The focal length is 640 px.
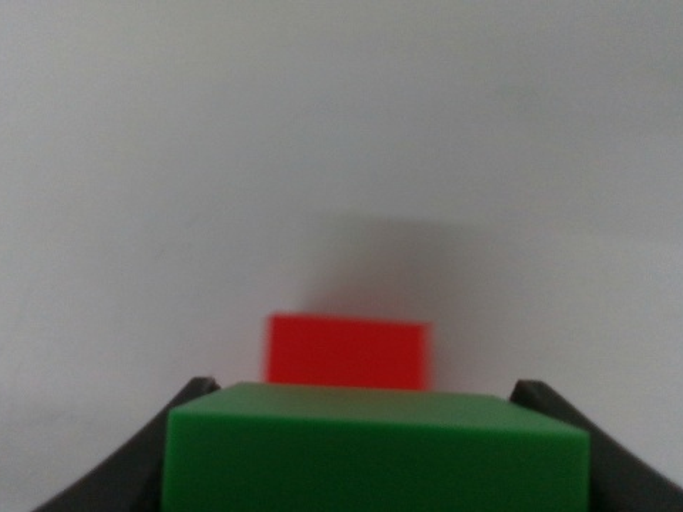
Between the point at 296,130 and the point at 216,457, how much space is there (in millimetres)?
195

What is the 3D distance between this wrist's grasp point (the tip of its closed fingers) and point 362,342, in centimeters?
5.9

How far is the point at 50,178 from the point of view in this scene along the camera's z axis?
0.867ft

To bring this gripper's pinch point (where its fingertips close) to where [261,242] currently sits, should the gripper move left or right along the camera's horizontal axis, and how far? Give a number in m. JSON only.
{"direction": "left", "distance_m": 0.035}

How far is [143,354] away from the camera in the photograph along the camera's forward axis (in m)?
0.246

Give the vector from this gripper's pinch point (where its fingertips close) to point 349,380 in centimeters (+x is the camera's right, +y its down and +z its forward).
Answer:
(-0.1, 0.1, 5.4)

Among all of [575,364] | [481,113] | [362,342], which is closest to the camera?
[362,342]

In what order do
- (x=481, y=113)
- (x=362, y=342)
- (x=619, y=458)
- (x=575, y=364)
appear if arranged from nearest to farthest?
(x=619, y=458)
(x=362, y=342)
(x=575, y=364)
(x=481, y=113)

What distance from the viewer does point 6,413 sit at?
0.800 feet

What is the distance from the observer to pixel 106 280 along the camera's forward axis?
0.253m

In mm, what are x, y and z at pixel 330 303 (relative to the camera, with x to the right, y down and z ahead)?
(-4, 18, 247)

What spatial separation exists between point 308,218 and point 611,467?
0.180m

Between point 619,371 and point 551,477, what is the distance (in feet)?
0.552

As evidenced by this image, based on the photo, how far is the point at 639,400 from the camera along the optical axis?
233 millimetres

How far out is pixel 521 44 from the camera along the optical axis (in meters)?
0.267

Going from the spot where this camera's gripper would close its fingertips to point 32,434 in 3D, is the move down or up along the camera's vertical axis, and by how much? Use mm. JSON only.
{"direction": "down", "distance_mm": 35}

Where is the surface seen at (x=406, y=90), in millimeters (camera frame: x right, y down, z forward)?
(26, -68, 265)

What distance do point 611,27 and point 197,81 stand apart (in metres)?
0.171

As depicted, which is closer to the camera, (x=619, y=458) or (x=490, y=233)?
(x=619, y=458)

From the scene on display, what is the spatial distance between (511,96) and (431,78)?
3.3cm

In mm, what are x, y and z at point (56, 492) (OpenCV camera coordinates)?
(-107, 88, 237)

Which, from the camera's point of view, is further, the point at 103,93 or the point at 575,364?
the point at 103,93

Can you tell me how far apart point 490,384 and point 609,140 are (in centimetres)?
10.6

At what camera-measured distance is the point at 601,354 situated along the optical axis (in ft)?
0.780

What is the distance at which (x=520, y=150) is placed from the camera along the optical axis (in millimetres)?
257

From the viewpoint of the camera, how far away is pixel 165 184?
0.261 meters

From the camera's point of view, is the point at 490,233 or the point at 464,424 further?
the point at 490,233
